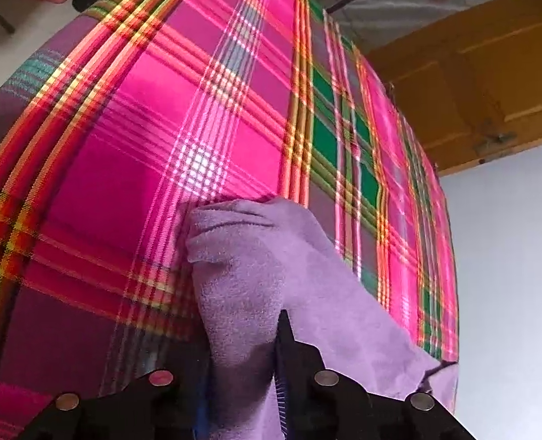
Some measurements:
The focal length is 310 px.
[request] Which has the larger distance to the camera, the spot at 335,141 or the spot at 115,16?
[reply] The spot at 335,141 sits farther back.
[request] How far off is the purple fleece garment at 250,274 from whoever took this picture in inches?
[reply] Roughly 4.6 inches.
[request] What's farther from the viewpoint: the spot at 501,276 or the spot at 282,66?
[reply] It's the spot at 501,276.
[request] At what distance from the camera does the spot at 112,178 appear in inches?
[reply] Depth: 4.6 inches.
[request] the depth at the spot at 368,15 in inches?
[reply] It's 59.0 inches away.
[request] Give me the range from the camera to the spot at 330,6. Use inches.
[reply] Depth: 58.2 inches.
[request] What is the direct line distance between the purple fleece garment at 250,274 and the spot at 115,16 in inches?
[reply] 6.3 inches or so.
